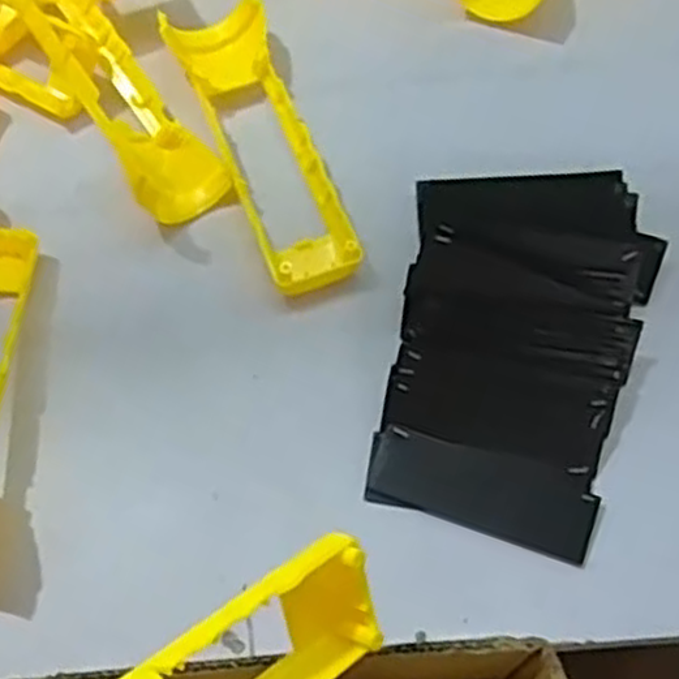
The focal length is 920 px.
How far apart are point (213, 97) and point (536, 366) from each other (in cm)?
21.0

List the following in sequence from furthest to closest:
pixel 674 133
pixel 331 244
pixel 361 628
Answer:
pixel 674 133, pixel 331 244, pixel 361 628

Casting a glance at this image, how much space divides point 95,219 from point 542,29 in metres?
0.253

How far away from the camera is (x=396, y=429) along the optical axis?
391 mm

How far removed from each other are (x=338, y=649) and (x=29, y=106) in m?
0.321

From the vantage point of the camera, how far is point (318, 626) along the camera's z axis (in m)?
0.294

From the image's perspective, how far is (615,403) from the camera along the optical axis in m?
0.408

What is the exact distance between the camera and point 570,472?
1.285 feet

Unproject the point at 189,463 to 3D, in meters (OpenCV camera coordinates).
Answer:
(-0.065, 0.054, 0.392)

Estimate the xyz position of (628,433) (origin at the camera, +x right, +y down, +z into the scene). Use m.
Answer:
(0.125, 0.041, 0.407)

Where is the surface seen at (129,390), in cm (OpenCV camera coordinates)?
(-9.3, 2.3, 40.3)

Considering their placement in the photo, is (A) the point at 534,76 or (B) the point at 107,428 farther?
(A) the point at 534,76

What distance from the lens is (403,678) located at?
1.251 ft

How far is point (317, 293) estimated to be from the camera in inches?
16.78

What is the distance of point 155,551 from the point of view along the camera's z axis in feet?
1.237

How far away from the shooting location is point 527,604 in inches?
14.54

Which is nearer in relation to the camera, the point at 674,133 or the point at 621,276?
the point at 621,276

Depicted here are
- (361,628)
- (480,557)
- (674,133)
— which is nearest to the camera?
(361,628)

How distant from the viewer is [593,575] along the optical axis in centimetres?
37.7

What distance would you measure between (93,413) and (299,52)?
0.221 m

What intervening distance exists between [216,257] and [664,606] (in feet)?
0.808

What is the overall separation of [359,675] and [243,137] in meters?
0.265

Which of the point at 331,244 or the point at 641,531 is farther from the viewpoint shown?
the point at 331,244
